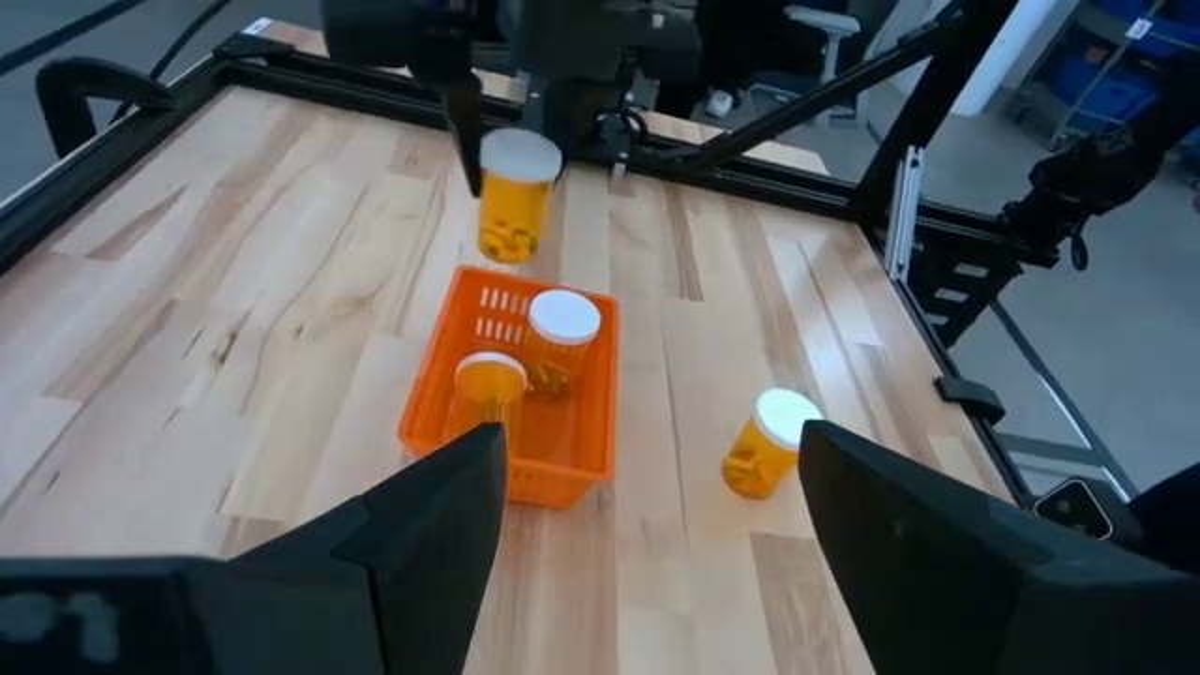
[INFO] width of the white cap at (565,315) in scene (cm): 4
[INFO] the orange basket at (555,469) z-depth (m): 0.32
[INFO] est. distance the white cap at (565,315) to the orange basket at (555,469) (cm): 11
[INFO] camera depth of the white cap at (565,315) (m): 0.39
